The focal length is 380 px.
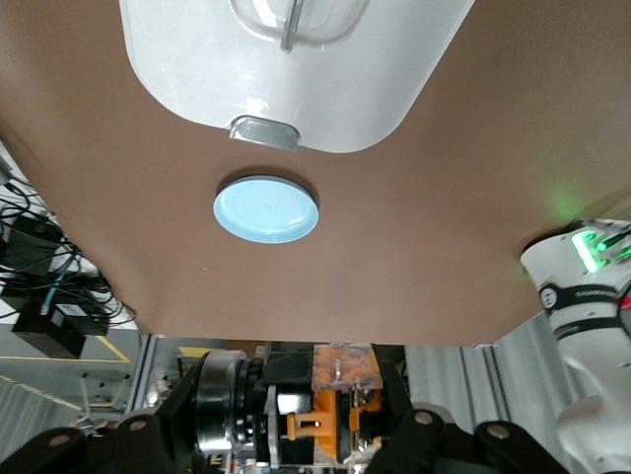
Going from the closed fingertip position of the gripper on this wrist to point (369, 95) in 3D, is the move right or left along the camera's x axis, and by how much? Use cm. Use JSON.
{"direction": "right", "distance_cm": 5.7}

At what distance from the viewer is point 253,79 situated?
1.050ft

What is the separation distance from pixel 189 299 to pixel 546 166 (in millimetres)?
893

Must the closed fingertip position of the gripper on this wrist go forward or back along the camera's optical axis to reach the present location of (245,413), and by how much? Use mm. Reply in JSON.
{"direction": "back", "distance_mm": 38}

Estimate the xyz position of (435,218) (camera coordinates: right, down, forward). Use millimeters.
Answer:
(226, -38, 732)

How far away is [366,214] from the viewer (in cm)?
72.4

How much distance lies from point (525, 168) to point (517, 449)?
2.032 feet

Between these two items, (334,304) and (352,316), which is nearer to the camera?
(334,304)

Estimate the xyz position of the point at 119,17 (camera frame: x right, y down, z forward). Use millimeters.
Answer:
(-219, -245, 419)

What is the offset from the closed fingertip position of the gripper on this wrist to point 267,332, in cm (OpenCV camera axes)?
(-15.4, 25.0, 110.0)

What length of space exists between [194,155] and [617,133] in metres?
0.635

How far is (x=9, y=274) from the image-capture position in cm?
87.7

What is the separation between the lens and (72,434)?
104 mm

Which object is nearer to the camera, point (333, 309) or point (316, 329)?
point (333, 309)

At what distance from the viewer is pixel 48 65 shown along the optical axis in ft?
1.536

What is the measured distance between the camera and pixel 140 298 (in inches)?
41.15

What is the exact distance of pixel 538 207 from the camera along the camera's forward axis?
70.1 cm

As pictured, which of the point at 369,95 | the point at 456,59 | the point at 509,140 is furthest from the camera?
the point at 509,140

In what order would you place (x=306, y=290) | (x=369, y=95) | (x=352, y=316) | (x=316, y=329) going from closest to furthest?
(x=369, y=95) → (x=306, y=290) → (x=352, y=316) → (x=316, y=329)

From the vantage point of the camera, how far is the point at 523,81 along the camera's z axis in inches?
19.05

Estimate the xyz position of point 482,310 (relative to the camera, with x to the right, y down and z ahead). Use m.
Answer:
(0.482, 0.210, 1.110)

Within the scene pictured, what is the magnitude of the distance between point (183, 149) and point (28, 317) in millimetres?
740

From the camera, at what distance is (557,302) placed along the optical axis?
29.30 inches

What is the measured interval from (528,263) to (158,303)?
3.108 ft

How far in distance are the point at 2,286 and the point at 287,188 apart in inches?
30.62

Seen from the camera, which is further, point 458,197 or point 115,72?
point 458,197

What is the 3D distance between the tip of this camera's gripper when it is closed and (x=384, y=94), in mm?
265
